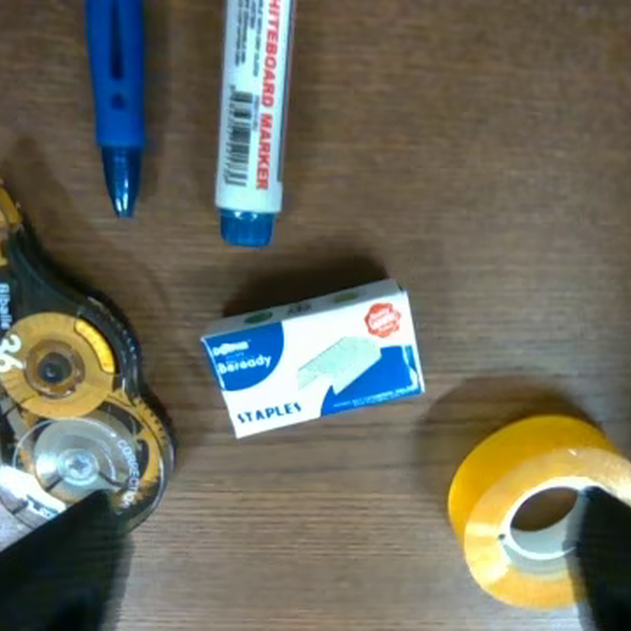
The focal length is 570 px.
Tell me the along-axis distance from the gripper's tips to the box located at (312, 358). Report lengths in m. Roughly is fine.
The forward offset of the box located at (312, 358) from the gripper's fingertips along the gripper's axis is 0.05 meters.

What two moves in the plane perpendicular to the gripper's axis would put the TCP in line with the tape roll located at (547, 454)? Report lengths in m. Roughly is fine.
To center the tape roll located at (547, 454) on the tool axis, the gripper moves 0.05 meters to the right and 0.03 meters down.

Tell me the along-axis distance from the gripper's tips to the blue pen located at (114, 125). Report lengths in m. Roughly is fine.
The forward offset of the blue pen located at (114, 125) from the gripper's fingertips along the gripper's axis is 0.07 meters.

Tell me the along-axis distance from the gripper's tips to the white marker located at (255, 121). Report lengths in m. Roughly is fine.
The forward offset of the white marker located at (255, 121) from the gripper's fingertips along the gripper's axis is 0.06 meters.

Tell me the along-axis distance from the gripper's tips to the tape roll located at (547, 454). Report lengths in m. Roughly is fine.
The forward offset of the tape roll located at (547, 454) from the gripper's fingertips along the gripper's axis is 0.05 meters.

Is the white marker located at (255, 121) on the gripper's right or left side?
To reach the white marker located at (255, 121), the hand has to go left.

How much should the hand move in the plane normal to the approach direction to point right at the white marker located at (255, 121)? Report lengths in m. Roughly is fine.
The in-plane displacement from the gripper axis to the white marker located at (255, 121) amounts to 0.02 meters to the left and 0.06 meters up.

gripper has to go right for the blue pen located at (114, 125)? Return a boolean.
False

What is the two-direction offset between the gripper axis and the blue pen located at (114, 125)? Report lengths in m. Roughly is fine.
The in-plane displacement from the gripper axis to the blue pen located at (114, 125) amounts to 0.06 meters to the left and 0.05 meters up.

